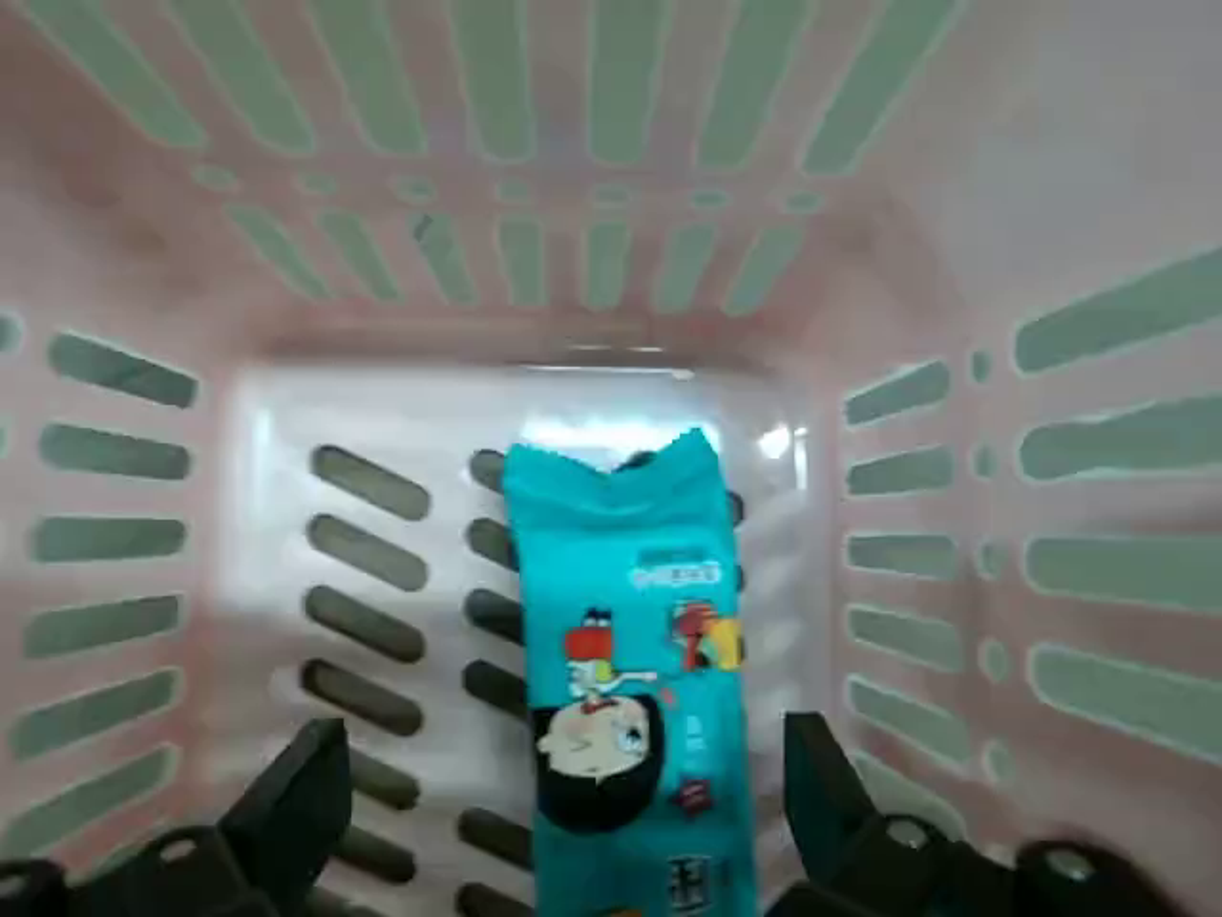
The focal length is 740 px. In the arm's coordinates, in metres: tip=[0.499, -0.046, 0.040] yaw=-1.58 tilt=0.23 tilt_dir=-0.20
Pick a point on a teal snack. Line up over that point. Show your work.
Teal snack: at (642, 648)
Where the gripper would land: (573, 721)
Offset right in the picture ~ 0.015 m
Offset up in the picture ~ 0.015 m
Picture right, in the arm's axes = (cos(yaw), sin(yaw)) = (cos(-1.58), sin(-1.58)) = (-0.009, -1.000)
Picture up, in the arm's axes = (-sin(yaw), cos(yaw)) = (1.000, -0.009)
Move = offset right * picture right + offset up * picture up = 0.015 * (-0.009, -1.000) + 0.015 * (1.000, -0.009) = (0.015, -0.015) m
Goal = tip + move = (0.499, -0.046) + (0.015, -0.015) = (0.514, -0.061) m
Length of the move = sqrt(0.015**2 + (-0.015)**2) = 0.021 m
Lined up before moving (within 0.02 m)? 0.021 >= 0.02, so no
